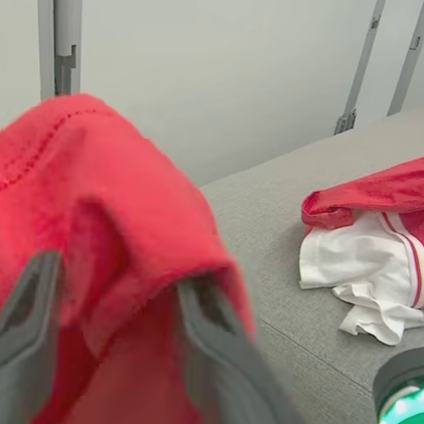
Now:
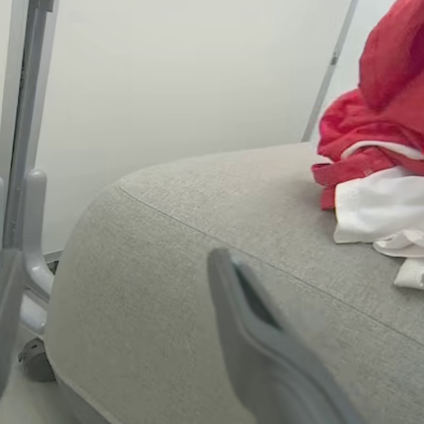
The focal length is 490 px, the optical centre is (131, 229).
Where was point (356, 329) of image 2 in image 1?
[306, 366]
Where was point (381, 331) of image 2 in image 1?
[324, 369]
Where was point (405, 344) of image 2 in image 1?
[341, 380]
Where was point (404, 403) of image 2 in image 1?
out of view
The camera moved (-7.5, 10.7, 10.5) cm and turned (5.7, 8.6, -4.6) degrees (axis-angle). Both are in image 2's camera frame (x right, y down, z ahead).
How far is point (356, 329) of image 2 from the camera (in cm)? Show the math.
Match in image 1: (306, 366)
Lens distortion: small
Without the rotation = (306, 366) rotated by (-5.7, -8.6, 4.6) degrees = (218, 424)
Shift in x = 218 − 356 = -138 px
Pixels from centre = 218 − 131 = 87 px
Depth = (focal length × move right − pixels from centre × move ahead) ÷ shift = (490 × (-7.5) − 87 × 10.5) ÷ (-138) = (-3675 − 913.5) ÷ (-138) = -4588.5 ÷ (-138) = 33.2 cm
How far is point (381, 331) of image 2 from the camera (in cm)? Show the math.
Match in image 1: (324, 369)
Lens distortion: small
Without the rotation = (324, 369) rotated by (-5.7, -8.6, 4.6) degrees = (235, 428)
Shift in x = 235 − 381 = -146 px
Pixels from centre = 235 − 131 = 104 px
Depth = (focal length × move right − pixels from centre × move ahead) ÷ shift = (490 × (-7.5) − 104 × 10.5) ÷ (-146) = (-3675 − 1092) ÷ (-146) = -4767 ÷ (-146) = 32.7 cm
